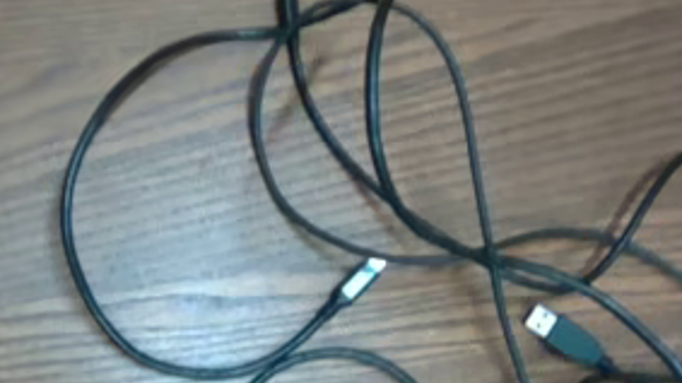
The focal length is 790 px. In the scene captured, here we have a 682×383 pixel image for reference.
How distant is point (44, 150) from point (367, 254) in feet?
0.543

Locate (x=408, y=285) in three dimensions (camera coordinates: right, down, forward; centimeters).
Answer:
(3.2, 4.7, 40.0)

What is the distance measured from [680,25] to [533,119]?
0.118 m

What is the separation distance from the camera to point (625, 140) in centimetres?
46.6

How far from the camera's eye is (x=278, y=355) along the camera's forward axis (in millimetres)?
366

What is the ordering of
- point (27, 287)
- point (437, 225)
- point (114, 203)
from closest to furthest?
point (27, 287) < point (114, 203) < point (437, 225)

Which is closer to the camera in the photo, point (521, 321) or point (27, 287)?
point (27, 287)

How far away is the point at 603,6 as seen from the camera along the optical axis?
0.489 metres

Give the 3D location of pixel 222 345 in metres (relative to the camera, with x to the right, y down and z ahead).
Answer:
(-0.056, 0.072, 0.361)

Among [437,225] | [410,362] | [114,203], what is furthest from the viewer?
[437,225]

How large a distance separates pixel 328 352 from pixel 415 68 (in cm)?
16.1

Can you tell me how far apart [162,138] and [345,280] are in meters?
0.114

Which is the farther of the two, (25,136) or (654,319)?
(654,319)

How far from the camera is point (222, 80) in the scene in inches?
15.77

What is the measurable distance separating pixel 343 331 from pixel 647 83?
233 millimetres

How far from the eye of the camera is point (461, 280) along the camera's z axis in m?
0.410

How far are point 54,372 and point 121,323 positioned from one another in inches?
1.48

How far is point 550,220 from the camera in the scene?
43.7 centimetres

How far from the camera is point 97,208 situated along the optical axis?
0.360m

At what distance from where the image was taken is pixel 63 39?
379 millimetres

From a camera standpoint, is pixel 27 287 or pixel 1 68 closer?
pixel 27 287

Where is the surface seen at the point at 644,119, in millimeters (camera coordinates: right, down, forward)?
(164, -38, 475)

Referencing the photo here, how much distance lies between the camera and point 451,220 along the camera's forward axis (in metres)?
0.418
